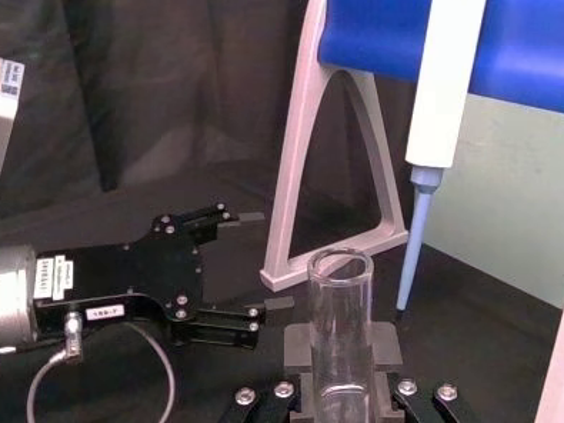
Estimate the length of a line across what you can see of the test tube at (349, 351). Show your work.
Actual span ≈ 1.5 cm
Edges: (312, 353), (372, 351)
Apparent span = √((372 − 312)² + (353 − 351)²) = 60 px
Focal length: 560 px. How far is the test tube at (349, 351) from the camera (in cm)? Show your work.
Depth = focal length × actual span ÷ apparent span = 560 × 1.5 ÷ 60 = 14.0 cm
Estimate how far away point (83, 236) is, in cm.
64.8
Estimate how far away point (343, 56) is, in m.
0.451
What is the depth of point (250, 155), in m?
0.878
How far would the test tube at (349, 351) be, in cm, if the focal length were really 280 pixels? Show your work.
Depth = focal length × actual span ÷ apparent span = 280 × 1.5 ÷ 60 = 7.0 cm
